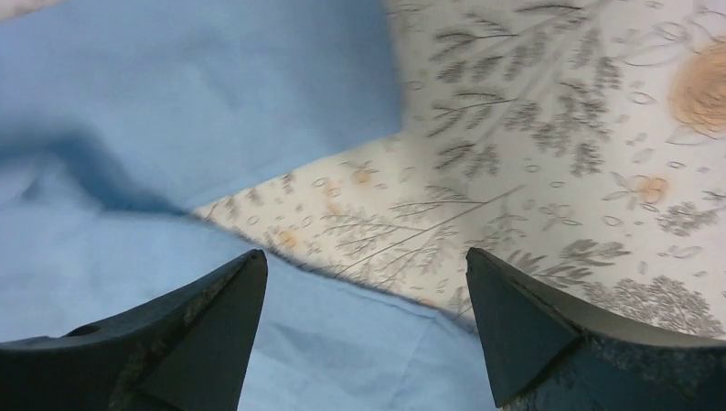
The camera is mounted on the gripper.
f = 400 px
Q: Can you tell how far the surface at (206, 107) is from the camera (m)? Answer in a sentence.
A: The depth of the surface at (206, 107) is 0.264 meters.
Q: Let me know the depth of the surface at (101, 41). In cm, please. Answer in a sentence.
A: The camera sees the surface at (101, 41) at a depth of 27.2 centimeters.
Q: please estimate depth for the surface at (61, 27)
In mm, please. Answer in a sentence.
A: From where the picture was taken, the surface at (61, 27) is about 280 millimeters away.
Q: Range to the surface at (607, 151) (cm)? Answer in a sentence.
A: The surface at (607, 151) appears at a camera distance of 19.3 centimeters.
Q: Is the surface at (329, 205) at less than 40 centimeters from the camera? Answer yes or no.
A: yes
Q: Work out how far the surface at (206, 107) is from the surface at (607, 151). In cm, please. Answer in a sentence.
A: The direct distance between the surface at (206, 107) and the surface at (607, 151) works out to 24.0 centimeters.
